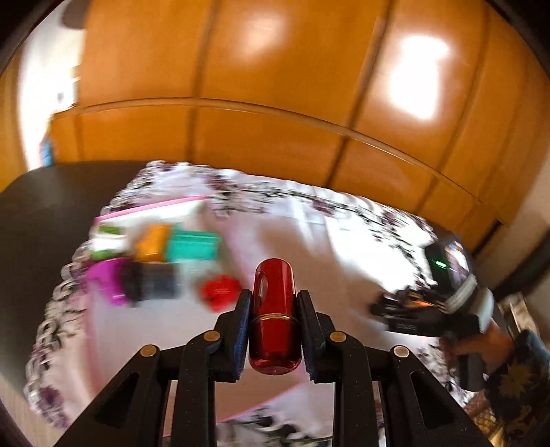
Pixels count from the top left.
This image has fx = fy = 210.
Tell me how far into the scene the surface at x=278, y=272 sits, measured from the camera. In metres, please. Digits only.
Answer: 0.117
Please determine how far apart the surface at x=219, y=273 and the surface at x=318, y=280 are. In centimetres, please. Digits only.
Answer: 13.9
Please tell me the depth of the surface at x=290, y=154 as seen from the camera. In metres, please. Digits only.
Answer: 0.503
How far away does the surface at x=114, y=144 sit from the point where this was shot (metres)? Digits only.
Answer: 0.414
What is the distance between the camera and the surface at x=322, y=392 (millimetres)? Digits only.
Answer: 176
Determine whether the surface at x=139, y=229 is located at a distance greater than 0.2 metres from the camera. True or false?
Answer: True.
